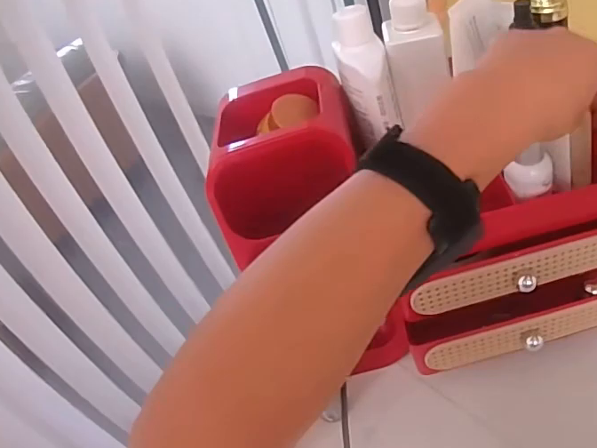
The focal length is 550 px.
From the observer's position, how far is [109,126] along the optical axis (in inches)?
31.21

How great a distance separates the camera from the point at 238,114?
476 millimetres

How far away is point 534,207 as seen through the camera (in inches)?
16.15

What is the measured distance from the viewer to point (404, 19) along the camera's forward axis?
43.0 centimetres

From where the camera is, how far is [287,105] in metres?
0.461

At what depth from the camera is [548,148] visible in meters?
0.398

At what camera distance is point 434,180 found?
25.5 centimetres

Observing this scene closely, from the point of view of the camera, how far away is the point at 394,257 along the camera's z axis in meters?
0.249

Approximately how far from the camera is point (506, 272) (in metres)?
0.430
